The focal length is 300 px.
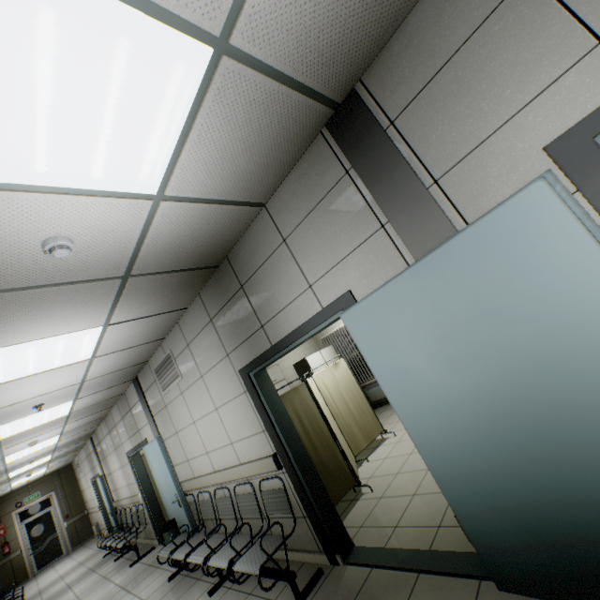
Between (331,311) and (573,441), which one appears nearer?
(573,441)

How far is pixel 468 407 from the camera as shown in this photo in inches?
70.5

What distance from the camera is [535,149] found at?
150cm

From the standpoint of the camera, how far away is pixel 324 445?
418 centimetres

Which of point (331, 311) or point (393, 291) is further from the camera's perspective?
point (331, 311)

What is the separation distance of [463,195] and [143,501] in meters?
8.89

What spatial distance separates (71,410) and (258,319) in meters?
5.12

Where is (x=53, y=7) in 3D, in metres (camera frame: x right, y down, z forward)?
(-0.85, -1.01, 1.03)

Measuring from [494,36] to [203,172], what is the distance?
1.78m

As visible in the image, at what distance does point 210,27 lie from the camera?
1.31 meters

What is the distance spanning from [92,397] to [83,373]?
178 centimetres

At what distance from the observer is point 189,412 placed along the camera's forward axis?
182 inches

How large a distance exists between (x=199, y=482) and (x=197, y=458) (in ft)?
1.23

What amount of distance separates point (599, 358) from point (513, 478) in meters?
0.85

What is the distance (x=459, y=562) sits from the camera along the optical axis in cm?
226

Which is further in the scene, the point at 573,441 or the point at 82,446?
the point at 82,446

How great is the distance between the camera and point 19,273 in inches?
79.5

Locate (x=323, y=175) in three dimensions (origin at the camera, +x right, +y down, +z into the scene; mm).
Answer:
(185, -959, 2316)

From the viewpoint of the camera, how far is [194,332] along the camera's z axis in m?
4.09

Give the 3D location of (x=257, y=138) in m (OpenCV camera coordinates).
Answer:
(-0.28, -1.08, 2.00)

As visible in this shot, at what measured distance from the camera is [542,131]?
4.82 ft

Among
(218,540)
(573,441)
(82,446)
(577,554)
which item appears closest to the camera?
(573,441)

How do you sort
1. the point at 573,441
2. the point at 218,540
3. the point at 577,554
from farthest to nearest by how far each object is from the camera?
the point at 218,540
the point at 577,554
the point at 573,441
